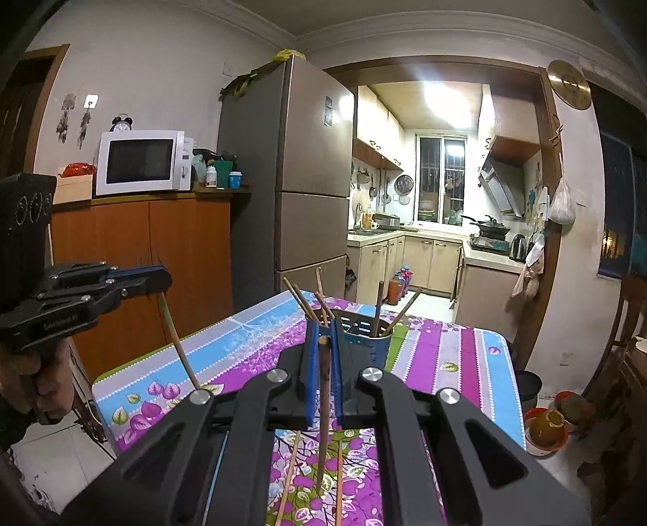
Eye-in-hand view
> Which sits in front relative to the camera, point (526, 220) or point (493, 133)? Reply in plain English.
For point (526, 220) versus point (493, 133), closer to the camera is point (493, 133).
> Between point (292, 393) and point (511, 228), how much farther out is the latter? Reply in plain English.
The depth gap between point (292, 393) and the farther point (511, 228) is 6.1 ft.
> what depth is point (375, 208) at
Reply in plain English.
The camera is separated from point (375, 208) by 11.3 ft.
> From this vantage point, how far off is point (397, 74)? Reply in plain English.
In camera coordinates, point (397, 74) has a depth of 4.3 ft.
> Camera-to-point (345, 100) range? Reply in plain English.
The camera is separated from point (345, 100) by 4.0 ft.
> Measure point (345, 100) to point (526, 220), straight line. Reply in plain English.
Point (526, 220) lies at a distance from point (345, 100) of about 5.5 ft.
